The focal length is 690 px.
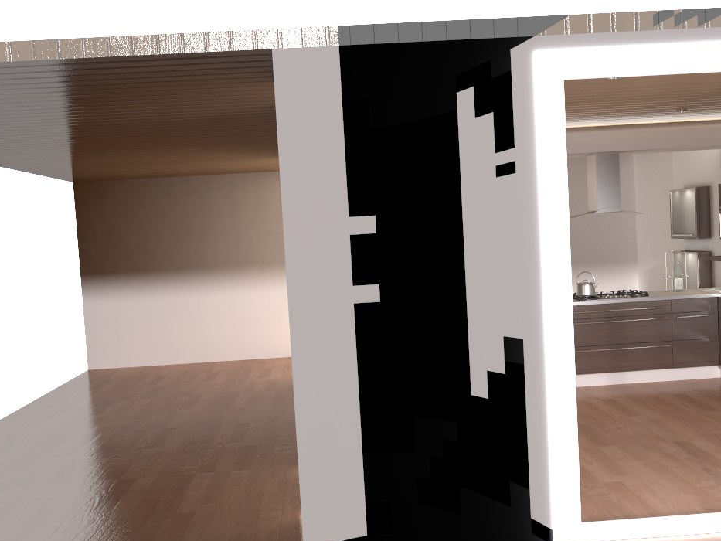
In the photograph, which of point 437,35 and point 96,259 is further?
point 96,259

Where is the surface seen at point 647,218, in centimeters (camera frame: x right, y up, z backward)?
(407, 74, -981)

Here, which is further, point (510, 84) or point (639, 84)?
point (639, 84)

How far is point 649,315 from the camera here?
7135mm

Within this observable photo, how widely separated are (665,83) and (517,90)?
2.11 m

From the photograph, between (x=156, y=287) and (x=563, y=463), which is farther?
(x=156, y=287)

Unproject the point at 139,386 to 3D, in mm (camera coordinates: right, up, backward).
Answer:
(-2759, -1442, -8503)

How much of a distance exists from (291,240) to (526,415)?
155cm

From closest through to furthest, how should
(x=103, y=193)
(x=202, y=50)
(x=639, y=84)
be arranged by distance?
(x=202, y=50)
(x=639, y=84)
(x=103, y=193)

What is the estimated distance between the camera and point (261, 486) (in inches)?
189

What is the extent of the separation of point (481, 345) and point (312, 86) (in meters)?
1.61

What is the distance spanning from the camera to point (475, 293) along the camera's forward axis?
3.61 meters

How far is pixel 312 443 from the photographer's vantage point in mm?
3607

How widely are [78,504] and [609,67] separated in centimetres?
432

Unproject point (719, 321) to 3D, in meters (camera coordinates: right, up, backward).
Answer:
(3.72, -0.53, -7.16)

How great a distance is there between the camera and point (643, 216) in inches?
391

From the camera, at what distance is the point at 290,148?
3.52 meters

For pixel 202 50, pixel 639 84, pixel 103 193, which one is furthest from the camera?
pixel 103 193

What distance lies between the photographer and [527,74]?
357cm

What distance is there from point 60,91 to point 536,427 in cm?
340

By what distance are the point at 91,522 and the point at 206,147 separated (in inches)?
153

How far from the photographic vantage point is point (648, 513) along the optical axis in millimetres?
4039

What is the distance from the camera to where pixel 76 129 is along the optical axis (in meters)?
5.47
